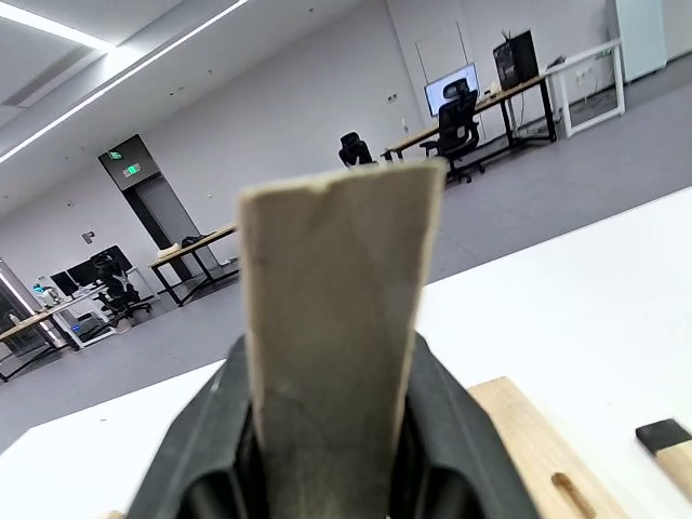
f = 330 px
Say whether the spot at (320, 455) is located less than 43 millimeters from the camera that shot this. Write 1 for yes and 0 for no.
0
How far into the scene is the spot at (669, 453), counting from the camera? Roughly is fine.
Roughly 18 centimeters
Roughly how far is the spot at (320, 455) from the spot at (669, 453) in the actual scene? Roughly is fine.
Roughly 24 centimeters
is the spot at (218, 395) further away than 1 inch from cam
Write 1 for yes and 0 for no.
1
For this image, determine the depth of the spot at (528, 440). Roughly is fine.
Roughly 22 centimeters
